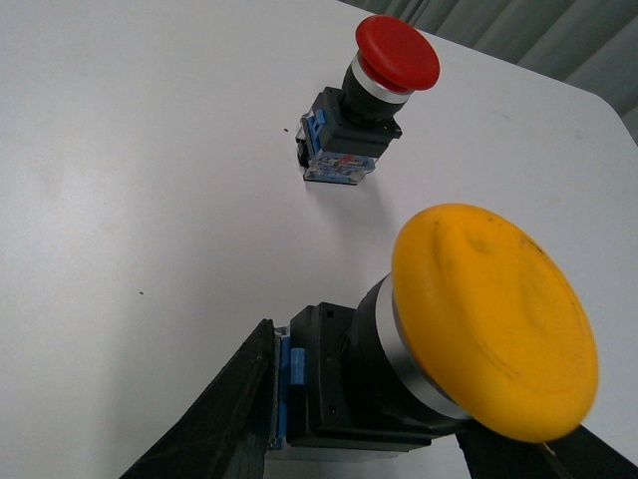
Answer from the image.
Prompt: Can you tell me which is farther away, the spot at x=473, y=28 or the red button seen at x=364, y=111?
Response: spot at x=473, y=28

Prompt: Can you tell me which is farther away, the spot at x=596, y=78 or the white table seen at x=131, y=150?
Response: spot at x=596, y=78

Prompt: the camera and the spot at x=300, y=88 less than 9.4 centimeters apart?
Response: No.

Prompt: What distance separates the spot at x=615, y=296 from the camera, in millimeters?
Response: 270

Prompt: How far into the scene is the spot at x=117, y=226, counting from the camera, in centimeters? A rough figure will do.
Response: 15

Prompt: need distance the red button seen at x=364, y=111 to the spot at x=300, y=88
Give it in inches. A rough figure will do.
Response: 3

